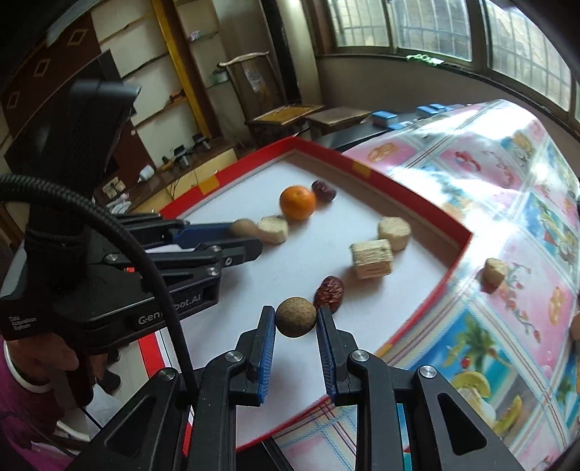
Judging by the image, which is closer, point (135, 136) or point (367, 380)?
point (367, 380)

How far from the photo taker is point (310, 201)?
195 millimetres

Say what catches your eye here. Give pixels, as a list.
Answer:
- pale chunk [493, 274]

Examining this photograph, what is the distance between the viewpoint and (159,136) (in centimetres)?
142.0

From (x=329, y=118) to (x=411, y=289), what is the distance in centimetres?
130.4

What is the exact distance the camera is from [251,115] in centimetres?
139.1

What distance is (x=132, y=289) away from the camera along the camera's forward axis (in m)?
0.073

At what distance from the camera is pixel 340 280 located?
15.2cm

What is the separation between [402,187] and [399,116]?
290 millimetres

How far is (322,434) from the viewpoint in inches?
4.35

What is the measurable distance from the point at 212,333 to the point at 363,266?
4.84 inches

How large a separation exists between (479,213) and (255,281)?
0.844ft

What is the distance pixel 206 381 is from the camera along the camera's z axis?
6.2cm

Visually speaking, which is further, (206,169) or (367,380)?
(206,169)

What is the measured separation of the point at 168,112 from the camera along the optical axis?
52.24 inches

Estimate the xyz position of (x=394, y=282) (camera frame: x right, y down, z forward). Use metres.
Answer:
(0.079, 0.020, 0.159)

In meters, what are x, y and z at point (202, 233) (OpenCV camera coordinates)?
(-0.068, -0.018, 0.161)

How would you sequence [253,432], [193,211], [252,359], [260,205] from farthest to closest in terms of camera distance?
[193,211] > [260,205] > [253,432] > [252,359]
